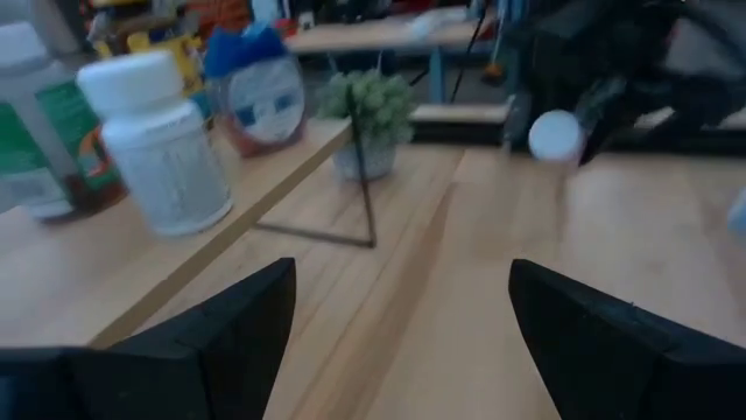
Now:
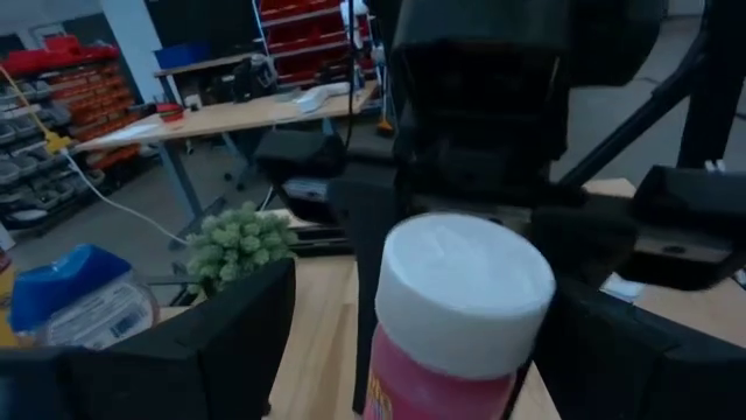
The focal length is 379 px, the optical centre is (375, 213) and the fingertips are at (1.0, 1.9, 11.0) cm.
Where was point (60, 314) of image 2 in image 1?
[242, 69]
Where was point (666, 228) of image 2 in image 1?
out of view
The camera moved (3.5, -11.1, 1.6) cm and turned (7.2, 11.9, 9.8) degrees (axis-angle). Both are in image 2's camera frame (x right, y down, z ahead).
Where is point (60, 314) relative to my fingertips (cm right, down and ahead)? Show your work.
Match in image 1: (242, 69)
Lens distortion: small
With the camera's turn undone = (242, 69) rotated by (-7.2, -11.9, -9.8) degrees = (131, 142)
Parallax in y = 142 - 314 = -172 px
Pixels from centre = 142 - 213 = -71 px
Depth = (focal length * move down - pixels from centre * move ahead) / parallax = (379 * (-11.1) - (-71) * 1.6) / (-172) = (-4206.9 - (-113.6)) / (-172) = -4093.3 / (-172) = 23.8 cm
Right of the camera ~ -20.1 cm
Down from the camera ~ 6.4 cm
Offset = (right, down, depth) - fingertips = (-20.1, 6.4, 23.8) - (1.0, 1.9, 11.0) = (-21.1, 4.5, 12.8) cm
Between the fingers? no
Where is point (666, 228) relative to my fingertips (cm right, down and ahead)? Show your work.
Match in image 1: out of view, so can't triangulate
Estimated depth ~ 12.6 cm
Right of the camera = (x - centre x) * depth / focal length = (666 - 375) * 12.6 / 379 = 9.7 cm
Down from the camera = (y - centre y) * depth / focal length = (228 - 213) * 12.6 / 379 = 0.5 cm
Offset = (right, down, depth) - fingertips = (9.7, 0.5, 12.6) - (1.0, 1.9, 11.0) = (8.7, -1.4, 1.6) cm
Between the fingers? no
